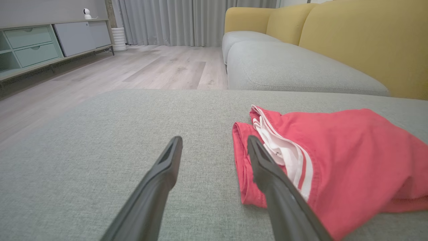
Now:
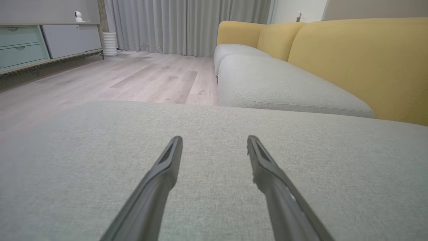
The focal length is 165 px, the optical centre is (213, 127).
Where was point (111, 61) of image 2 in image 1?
[121, 56]
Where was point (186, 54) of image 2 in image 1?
[193, 45]
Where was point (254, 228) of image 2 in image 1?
hidden
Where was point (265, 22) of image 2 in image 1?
[274, 6]
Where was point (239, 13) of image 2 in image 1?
[246, 0]
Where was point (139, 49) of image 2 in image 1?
[147, 42]
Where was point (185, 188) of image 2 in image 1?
[203, 157]
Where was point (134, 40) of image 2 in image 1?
[142, 34]
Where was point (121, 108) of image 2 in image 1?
[138, 95]
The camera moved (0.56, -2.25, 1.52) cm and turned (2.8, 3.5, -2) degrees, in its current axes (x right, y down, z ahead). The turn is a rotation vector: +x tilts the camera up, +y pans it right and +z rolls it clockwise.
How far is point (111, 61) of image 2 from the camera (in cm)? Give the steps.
In image 1: (121, 56)
Lens distortion: small
Corrected for the turn = (121, 56) rotated by (-2.8, -3.5, 2) degrees = (112, 60)
Disparity in x = 112 - 111 = 1 px, too small to triangulate
Estimated depth ≈ 239.6 cm
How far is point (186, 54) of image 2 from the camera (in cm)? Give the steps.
In image 1: (193, 45)
Lens distortion: small
Corrected for the turn = (193, 45) rotated by (-2.8, -3.5, 2) degrees = (186, 53)
Disparity in y = 53 - 54 = -1 px, too small to triangulate
Estimated depth ≈ 340.7 cm
